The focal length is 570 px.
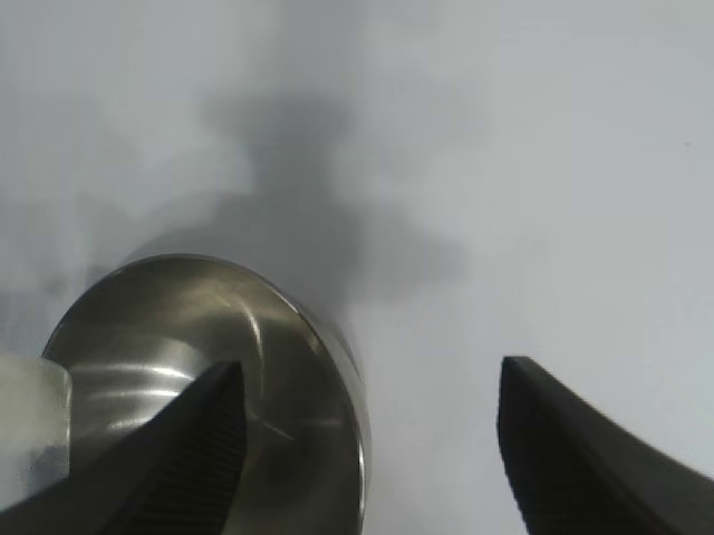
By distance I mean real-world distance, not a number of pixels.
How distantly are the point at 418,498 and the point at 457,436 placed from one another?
4.2cm

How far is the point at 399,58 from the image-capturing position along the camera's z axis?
0.37 metres

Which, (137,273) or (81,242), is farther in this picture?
(81,242)

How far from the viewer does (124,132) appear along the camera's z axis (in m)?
0.43

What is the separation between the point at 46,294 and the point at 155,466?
404 millimetres

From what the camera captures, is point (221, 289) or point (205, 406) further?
point (221, 289)

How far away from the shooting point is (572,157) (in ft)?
1.09

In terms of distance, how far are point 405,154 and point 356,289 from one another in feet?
0.30

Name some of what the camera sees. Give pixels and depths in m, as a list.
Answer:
- bowl (201,344): 0.371 m

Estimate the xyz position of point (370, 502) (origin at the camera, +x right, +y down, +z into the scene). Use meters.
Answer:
(0.006, 0.146, 0.339)

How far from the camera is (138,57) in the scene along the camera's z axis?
1.426 feet

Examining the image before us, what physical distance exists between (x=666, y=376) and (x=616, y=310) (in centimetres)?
4.1

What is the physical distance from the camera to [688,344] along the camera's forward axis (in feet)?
0.99

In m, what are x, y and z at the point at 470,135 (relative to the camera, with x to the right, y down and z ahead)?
(0.067, -0.074, 0.353)

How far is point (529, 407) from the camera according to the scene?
10.2 centimetres

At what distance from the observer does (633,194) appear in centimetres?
32.1

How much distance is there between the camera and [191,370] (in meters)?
0.37

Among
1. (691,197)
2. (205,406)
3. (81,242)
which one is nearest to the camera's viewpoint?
(205,406)
